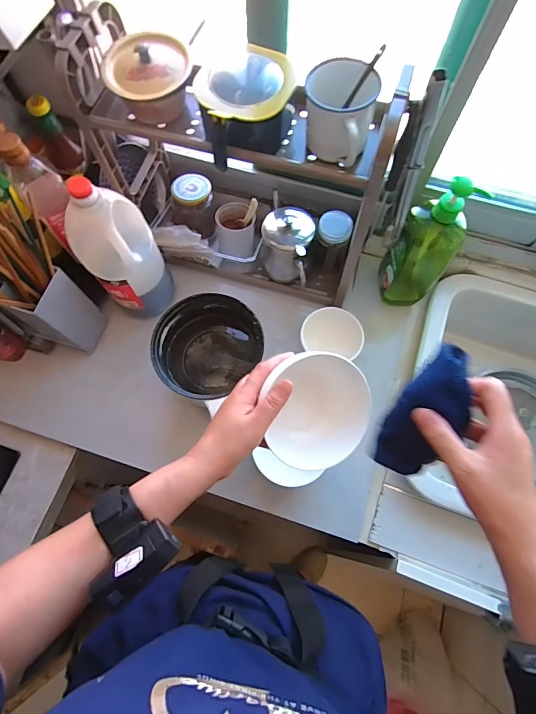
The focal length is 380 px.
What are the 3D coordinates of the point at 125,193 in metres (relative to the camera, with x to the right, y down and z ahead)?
(-0.235, -0.269, 0.628)

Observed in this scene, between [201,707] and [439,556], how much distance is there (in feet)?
1.602

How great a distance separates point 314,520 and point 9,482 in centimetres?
55.1

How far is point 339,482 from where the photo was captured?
690mm

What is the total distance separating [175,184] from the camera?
705 mm

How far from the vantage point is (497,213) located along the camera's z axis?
68.9cm

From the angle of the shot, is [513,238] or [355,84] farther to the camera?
[513,238]

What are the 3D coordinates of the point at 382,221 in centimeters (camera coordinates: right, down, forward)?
(18.6, -22.0, 61.7)

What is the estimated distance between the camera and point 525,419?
32.15 inches

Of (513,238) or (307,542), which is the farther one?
(307,542)

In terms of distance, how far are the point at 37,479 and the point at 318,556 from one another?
98.8cm

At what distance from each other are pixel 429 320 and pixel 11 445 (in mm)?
814

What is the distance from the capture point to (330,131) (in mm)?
456

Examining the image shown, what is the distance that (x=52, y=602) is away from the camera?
29.3cm

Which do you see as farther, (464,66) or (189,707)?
(464,66)

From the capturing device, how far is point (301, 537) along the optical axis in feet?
4.341

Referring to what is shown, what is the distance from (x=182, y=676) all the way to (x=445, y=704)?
1243mm

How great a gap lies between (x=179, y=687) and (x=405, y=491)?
0.495m

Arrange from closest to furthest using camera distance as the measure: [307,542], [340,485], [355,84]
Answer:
[355,84], [340,485], [307,542]

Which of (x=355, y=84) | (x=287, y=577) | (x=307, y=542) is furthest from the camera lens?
(x=307, y=542)

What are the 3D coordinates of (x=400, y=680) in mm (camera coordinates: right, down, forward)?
(359, 875, 1028)

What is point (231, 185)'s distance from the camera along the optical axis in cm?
74.6

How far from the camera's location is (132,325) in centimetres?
76.5
